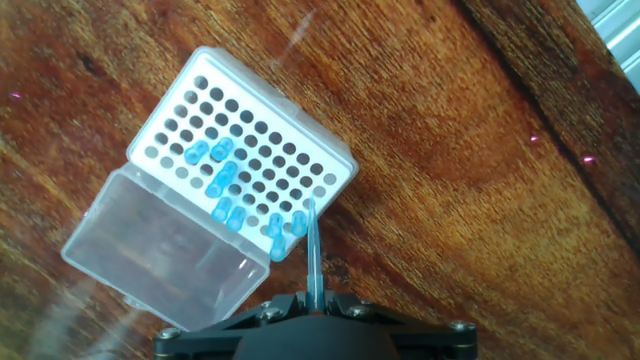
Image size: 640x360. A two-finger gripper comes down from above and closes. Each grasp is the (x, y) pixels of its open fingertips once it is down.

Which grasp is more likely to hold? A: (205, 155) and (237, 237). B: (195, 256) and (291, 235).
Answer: A

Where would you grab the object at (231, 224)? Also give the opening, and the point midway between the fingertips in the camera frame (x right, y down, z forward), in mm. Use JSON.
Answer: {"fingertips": [[177, 213], [273, 184]], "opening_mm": 62, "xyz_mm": [-59, 14, 274]}

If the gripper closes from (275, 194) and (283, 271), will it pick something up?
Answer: Yes

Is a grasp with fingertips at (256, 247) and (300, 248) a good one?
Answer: Yes

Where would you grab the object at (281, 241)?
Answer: [[271, 201], [286, 265]]

